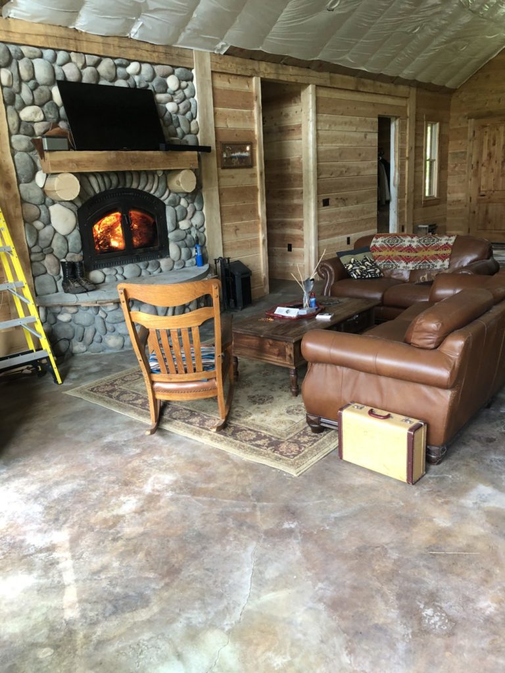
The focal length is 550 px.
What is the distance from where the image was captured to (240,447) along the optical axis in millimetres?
3059

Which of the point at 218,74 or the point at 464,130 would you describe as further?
the point at 464,130

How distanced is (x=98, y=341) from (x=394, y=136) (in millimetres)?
6167

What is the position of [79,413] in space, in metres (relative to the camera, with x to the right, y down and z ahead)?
(-1.16, 0.52, 3.67)

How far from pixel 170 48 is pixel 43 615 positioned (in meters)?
4.90

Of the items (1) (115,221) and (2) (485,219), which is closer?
(1) (115,221)

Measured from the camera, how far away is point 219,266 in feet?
19.6

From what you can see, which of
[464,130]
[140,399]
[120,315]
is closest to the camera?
[140,399]

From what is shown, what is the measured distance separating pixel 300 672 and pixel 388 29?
702 cm

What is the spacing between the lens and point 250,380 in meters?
4.05

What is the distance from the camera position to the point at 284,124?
283 inches

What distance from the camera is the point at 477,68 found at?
9.30 meters

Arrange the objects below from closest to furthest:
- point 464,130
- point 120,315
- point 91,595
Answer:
point 91,595 → point 120,315 → point 464,130

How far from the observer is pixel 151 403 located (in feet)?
10.8

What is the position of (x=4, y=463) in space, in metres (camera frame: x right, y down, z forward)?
(-1.38, 0.71, 3.05)

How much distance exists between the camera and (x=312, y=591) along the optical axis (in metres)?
1.98

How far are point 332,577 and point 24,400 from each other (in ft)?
9.04

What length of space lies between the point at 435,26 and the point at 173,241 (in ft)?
15.1

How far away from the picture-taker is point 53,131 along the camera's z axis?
435 centimetres

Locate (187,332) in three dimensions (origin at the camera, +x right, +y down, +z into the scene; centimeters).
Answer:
(-38, -2, 314)

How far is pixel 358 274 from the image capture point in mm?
5473

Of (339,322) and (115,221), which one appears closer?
(339,322)

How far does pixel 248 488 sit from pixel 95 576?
2.69 feet
